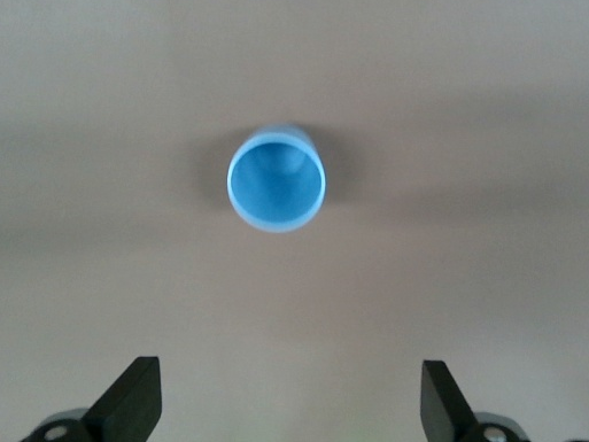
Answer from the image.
1. The surface at x=0, y=280 is how far from the camera?
About 52.4 cm
2. The surface at x=266, y=388 or the surface at x=401, y=264, which one's closer?
The surface at x=401, y=264
3. what is distance of the surface at x=239, y=71 to the camera
About 42.2 cm
4. Find the distance between the surface at x=128, y=250 and the camera.
About 50.5 cm
5. What's the distance to the surface at x=470, y=145 from the camera position?
About 44.5 cm
6. What is the distance between the camera and the surface at x=413, y=230?
About 48.8 cm
